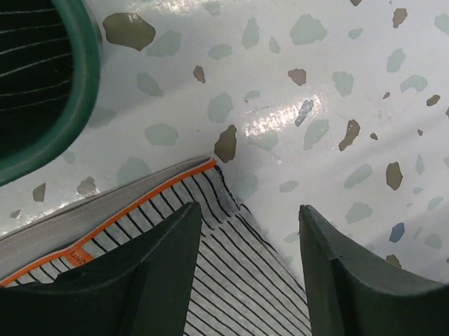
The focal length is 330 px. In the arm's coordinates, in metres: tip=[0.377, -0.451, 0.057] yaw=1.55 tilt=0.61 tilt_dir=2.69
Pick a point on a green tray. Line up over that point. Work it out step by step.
Green tray: at (24, 161)
Spot straight below the gripper: (232, 179)
Gap right in the image ≈ -0.064 m
Gap up in the image ≈ 0.043 m
Image right, in the arm's axes = (cos(yaw), sin(yaw)) = (cos(1.55), sin(1.55)) = (0.021, 1.000)
Image up, in the arm's axes = (-sin(yaw), cos(yaw)) = (-1.000, 0.021)
Move = gap right · image right + gap up · image up = -0.064 · (0.021, 1.000) + 0.043 · (-1.000, 0.021) = (-0.044, -0.063) m
Target = tip + move = (0.377, -0.451) + (-0.044, -0.063) = (0.333, -0.514) m
Length of the move = √((-0.044)² + (-0.063)²) = 0.077 m
Lined up before the move (within 0.02 m)? 0.077 ≥ 0.02, so no
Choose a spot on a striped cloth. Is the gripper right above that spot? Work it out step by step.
Striped cloth: at (248, 310)
Spot straight below the gripper: (232, 179)
Gap right in the image ≈ 0.009 m
Gap up in the image ≈ -0.094 m
Image right, in the arm's axes = (cos(yaw), sin(yaw)) = (cos(1.55), sin(1.55)) = (0.021, 1.000)
Image up, in the arm's axes = (-sin(yaw), cos(yaw)) = (-1.000, 0.021)
Move = gap right · image right + gap up · image up = 0.009 · (0.021, 1.000) + (-0.094) · (-1.000, 0.021) = (0.094, 0.007) m
Target = tip + move = (0.377, -0.451) + (0.094, 0.007) = (0.471, -0.444) m
Length of the move = √(0.094² + 0.007²) = 0.094 m
Lined up (within 0.02 m)? 0.094 ≥ 0.02, so no
